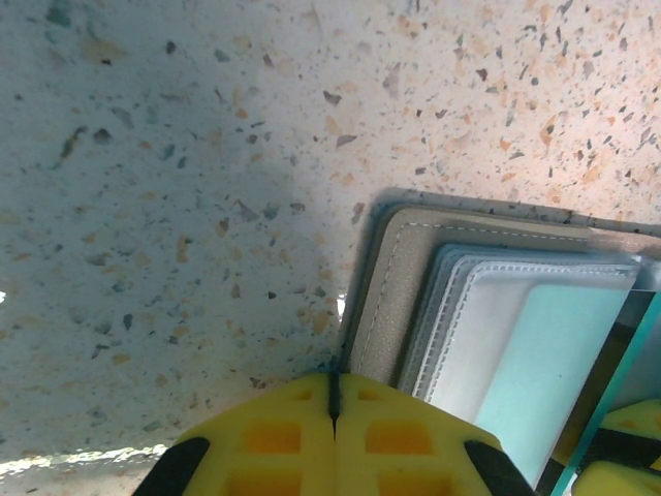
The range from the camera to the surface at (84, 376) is 7 cm.
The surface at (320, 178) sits 7 cm from the camera.
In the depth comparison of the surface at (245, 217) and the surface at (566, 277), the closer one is the surface at (245, 217).
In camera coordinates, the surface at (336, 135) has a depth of 7 cm.
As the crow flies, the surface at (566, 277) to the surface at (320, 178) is 6 cm.
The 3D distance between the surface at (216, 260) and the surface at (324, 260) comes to 2 cm.
